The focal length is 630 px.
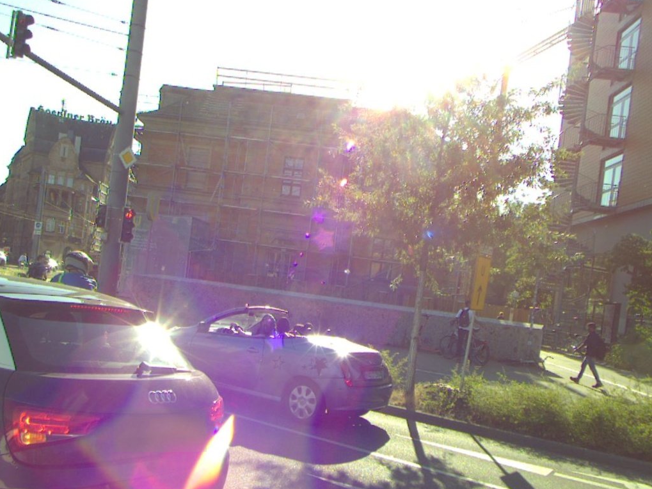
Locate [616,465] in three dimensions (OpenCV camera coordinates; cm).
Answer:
(387, 285, 855)

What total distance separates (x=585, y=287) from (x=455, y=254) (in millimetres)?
28330

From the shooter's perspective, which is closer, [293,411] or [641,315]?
[293,411]

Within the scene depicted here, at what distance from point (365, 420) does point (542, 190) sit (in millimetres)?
5021

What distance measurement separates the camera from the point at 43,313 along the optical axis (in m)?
3.15

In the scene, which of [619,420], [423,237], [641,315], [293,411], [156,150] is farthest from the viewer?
[156,150]

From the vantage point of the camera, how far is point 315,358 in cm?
820

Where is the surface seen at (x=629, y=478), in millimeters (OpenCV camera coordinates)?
(3727, 2783, 7881)

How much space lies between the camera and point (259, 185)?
3940 cm

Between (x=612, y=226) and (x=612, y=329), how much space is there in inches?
399

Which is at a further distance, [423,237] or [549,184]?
[423,237]

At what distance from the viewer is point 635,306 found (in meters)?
27.0

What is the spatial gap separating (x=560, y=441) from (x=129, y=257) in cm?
2546

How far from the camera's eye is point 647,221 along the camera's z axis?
32.9 meters

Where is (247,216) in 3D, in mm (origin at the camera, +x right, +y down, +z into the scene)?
(-4892, -1652, 39197)

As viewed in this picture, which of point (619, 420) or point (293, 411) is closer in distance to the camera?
point (293, 411)

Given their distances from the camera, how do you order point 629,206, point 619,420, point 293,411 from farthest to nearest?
point 629,206 > point 619,420 > point 293,411

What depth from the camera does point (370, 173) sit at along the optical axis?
35.1 feet

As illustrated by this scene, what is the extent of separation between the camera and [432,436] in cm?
866

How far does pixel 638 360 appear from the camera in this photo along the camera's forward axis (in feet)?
82.6

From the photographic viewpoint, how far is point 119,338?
3.51 metres

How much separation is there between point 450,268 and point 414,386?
2211 mm

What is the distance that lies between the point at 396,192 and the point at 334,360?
3603mm
